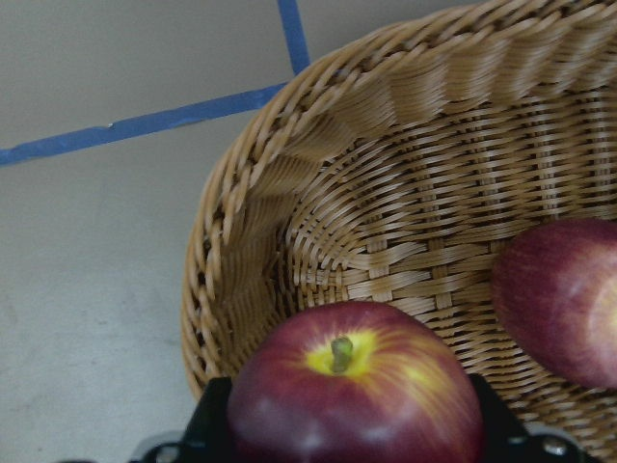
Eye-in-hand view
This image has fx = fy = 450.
Query: distance from camera to the spot at pixel (276,370)?
(A) 135 millimetres (B) 531 millimetres (C) 268 millimetres
Result: (A)
Query: Who's closer to the camera, the spot at pixel (113,376) or the spot at pixel (230,173)?
(A) the spot at pixel (113,376) (B) the spot at pixel (230,173)
Result: (B)
Query: Tell me the distance from the camera to the spot at pixel (8,229).
(A) 429 millimetres (B) 247 millimetres (C) 745 millimetres (D) 1294 millimetres
Result: (B)
Query: Measure the straight-line distance from the spot at pixel (280,70) to the spot at pixel (575,118).
(A) 100 millimetres (B) 155 millimetres (C) 242 millimetres
Result: (B)
